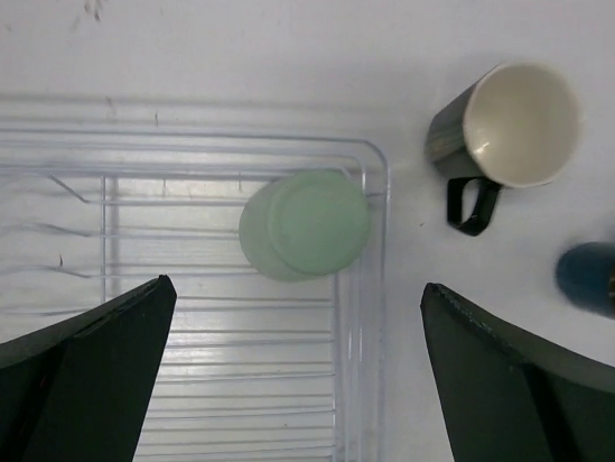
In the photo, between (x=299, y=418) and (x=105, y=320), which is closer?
(x=105, y=320)

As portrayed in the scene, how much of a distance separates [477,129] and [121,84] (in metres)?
0.287

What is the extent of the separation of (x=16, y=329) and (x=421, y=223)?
36.2cm

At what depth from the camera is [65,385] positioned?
0.285 ft

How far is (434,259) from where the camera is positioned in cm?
39.7

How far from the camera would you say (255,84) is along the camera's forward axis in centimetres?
38.0

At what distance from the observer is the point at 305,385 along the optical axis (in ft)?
1.286

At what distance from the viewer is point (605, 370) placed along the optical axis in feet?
0.254

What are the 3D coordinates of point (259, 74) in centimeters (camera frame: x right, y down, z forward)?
(-4.1, -13.4, 38.0)

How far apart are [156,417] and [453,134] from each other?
0.338 metres

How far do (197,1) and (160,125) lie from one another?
0.358 feet

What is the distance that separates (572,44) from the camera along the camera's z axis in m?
0.401

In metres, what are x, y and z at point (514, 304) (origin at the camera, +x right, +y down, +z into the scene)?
(0.194, 0.069, 0.404)

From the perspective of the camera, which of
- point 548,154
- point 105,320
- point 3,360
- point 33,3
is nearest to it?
point 3,360

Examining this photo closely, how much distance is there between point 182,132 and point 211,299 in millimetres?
146

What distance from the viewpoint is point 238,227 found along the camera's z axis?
0.382m

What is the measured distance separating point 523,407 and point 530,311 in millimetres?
372

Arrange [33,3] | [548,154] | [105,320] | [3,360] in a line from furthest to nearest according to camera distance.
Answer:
[33,3] → [548,154] → [105,320] → [3,360]

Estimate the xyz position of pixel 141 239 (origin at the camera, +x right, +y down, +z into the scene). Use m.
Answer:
(-0.142, 0.007, 0.376)

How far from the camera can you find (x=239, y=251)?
0.384 metres

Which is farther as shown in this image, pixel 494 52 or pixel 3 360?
pixel 494 52

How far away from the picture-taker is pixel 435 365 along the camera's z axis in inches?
5.31
